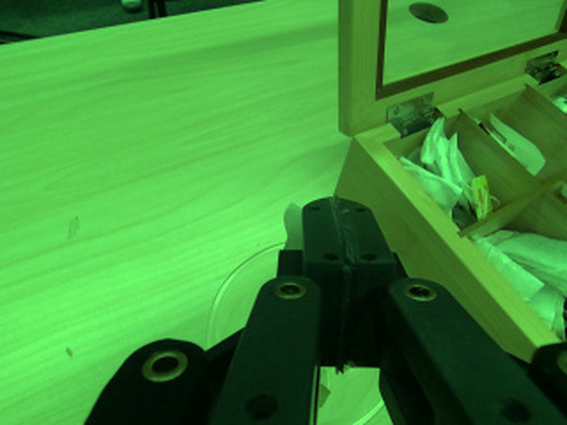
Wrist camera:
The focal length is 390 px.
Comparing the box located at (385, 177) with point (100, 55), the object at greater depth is point (100, 55).
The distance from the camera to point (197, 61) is fifteen inches.
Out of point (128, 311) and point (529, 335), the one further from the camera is point (128, 311).
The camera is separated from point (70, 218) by ten inches.
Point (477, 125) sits nine inches from the camera.
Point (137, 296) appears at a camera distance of nine inches.
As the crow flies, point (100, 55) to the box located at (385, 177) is twelve inches.
